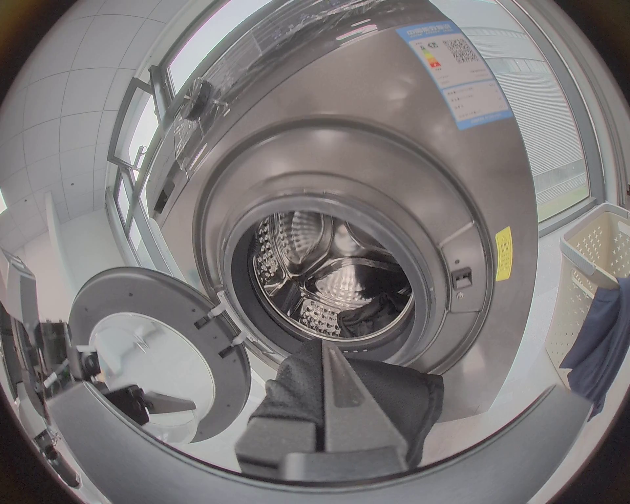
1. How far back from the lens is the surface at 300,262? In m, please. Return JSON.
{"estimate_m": 0.571}
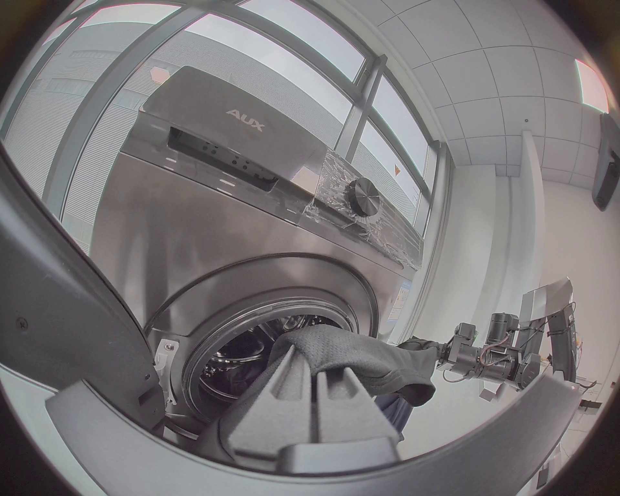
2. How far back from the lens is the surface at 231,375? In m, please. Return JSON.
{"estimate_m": 0.342}
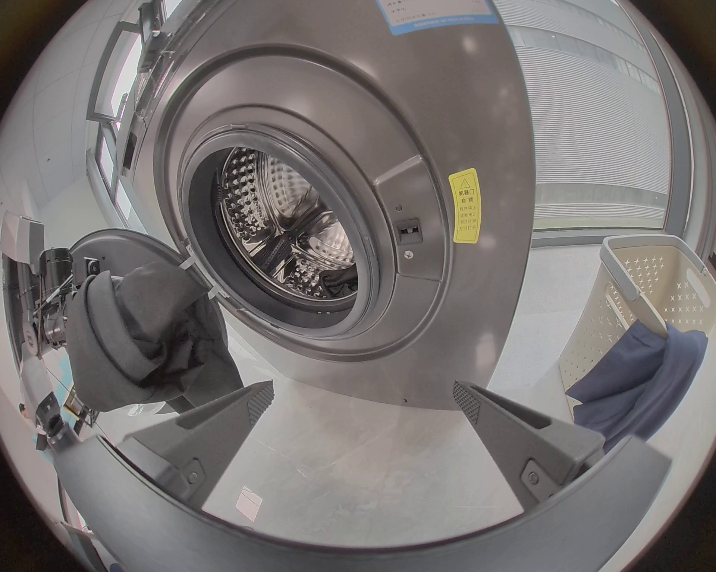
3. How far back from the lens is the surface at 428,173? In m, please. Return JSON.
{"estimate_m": 0.118}
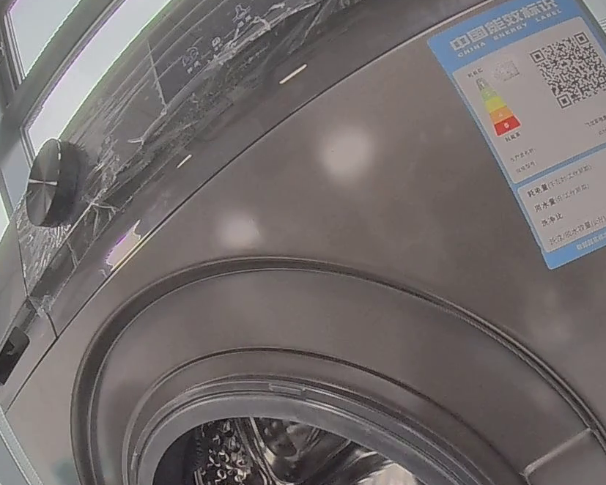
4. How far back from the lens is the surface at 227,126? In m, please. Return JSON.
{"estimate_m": 0.194}
